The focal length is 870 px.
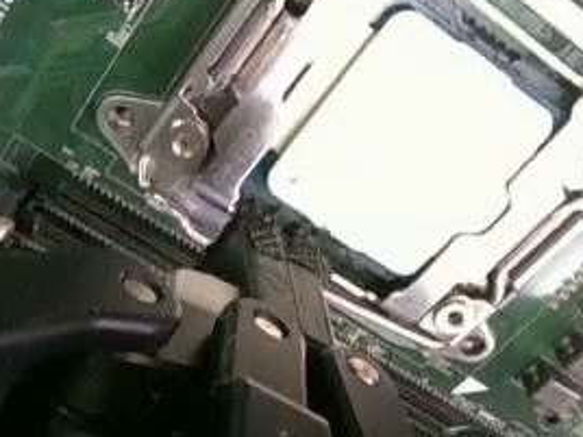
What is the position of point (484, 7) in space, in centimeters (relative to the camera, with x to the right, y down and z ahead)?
(3.3, -3.6, 15.9)

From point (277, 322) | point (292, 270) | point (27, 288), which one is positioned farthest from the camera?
point (292, 270)

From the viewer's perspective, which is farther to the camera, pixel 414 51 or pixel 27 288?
pixel 414 51

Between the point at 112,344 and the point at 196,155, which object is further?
the point at 196,155

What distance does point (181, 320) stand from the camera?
0.12 metres

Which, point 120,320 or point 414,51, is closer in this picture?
point 120,320

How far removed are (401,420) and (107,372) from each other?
0.04 meters

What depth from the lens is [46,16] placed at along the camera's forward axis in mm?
160

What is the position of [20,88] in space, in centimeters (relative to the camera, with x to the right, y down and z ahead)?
(-5.2, -2.5, 16.6)

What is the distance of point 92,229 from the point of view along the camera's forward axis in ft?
0.58

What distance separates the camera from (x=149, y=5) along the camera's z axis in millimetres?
160

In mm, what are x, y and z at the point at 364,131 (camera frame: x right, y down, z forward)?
(13, -16, 165)

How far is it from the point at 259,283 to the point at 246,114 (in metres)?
0.04

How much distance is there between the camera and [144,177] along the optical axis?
0.17 meters

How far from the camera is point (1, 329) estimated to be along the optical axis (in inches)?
3.42

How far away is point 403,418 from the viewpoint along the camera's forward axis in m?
0.12

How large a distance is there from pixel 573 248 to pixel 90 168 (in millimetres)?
102

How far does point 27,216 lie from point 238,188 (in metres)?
0.04

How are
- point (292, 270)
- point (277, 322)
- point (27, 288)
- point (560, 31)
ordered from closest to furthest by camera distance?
point (27, 288)
point (277, 322)
point (292, 270)
point (560, 31)

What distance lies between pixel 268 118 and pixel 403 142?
0.03m

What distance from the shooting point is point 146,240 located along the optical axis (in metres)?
0.18

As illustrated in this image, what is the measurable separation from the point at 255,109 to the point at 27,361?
0.08 m

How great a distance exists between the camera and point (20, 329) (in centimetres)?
8.9
